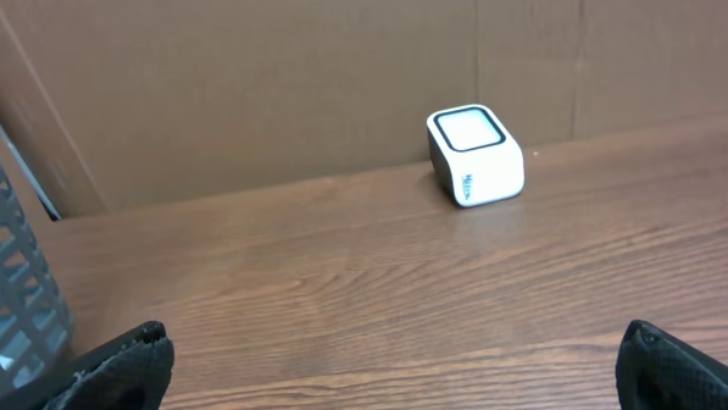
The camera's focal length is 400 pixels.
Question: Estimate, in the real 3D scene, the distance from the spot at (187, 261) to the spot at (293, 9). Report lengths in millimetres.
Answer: 360mm.

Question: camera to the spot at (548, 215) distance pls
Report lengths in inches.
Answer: 17.3in.

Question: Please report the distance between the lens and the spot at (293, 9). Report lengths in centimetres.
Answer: 53.9cm.

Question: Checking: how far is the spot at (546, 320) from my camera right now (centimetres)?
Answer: 31.3cm.

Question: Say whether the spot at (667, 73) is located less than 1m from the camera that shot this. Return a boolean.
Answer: True

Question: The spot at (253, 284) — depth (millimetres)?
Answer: 419mm.

